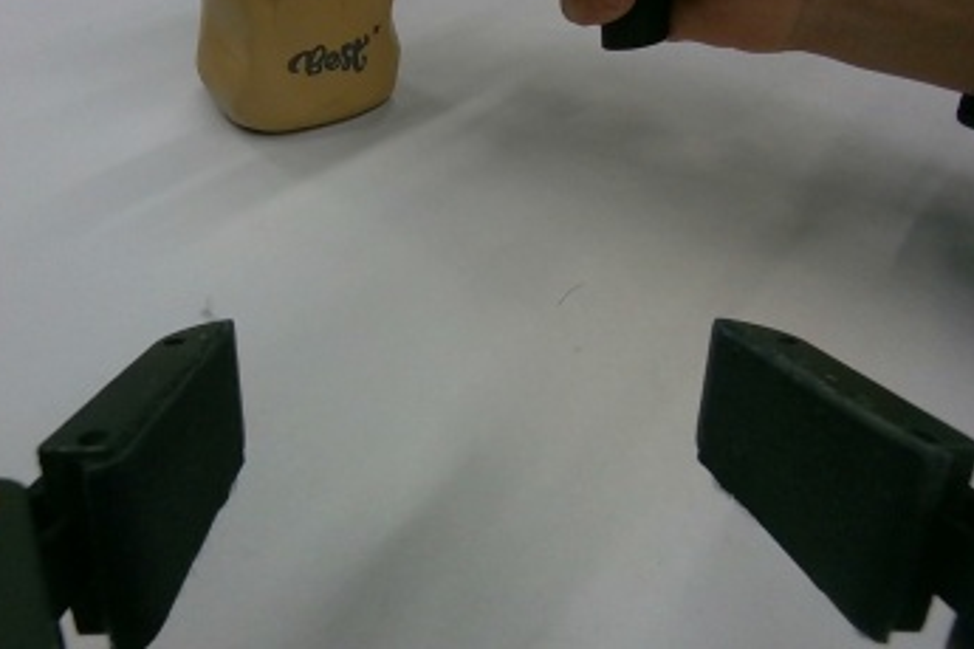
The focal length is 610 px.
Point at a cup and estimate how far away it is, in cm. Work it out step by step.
Location: (297, 46)
Opposite edges: (199, 53), (399, 53)
Apparent size = 399 − 199 = 200 px
Physical size ≈ 8.0 cm
Depth = focal length × physical size ÷ apparent size = 610 × 8.0 ÷ 200 = 24.4 cm
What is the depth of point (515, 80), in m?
0.299
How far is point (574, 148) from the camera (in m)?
0.264
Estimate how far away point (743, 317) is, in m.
0.207
